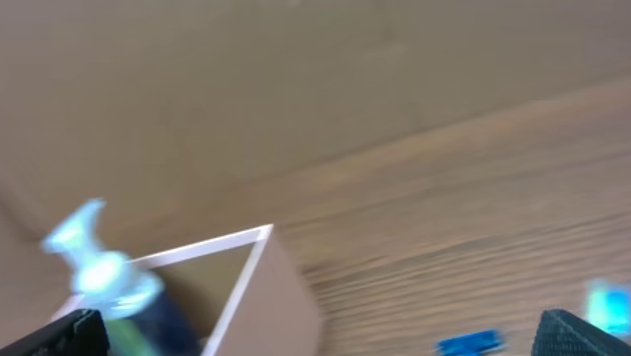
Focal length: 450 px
Give an estimate of the distance between the surface at (49,177) and the surface at (577,177). I need it in cm. A rough figure will do.
=> 87 centimeters
Give an estimate of the distance between the surface at (406,259) and the surface at (282,255). I need it in cm. A rough figure will do.
=> 13 centimeters
Give an estimate of the distance between the surface at (571,106) and the surface at (34,349). I need it in cm. A rough figure will do.
=> 56 centimeters
Please report the distance between the lens and the surface at (406,259). I need it in cm. A rough figure will do.
=> 41 centimeters
